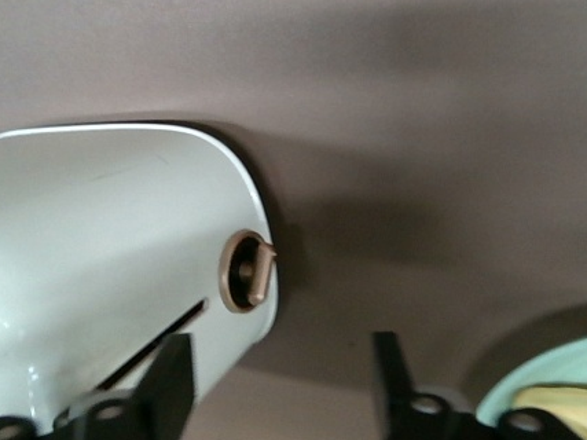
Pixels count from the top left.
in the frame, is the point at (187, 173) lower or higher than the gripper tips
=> Higher.
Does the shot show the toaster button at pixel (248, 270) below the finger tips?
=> Nope.
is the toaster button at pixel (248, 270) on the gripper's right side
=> Nope.
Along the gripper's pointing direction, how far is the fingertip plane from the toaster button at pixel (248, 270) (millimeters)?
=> 103mm.
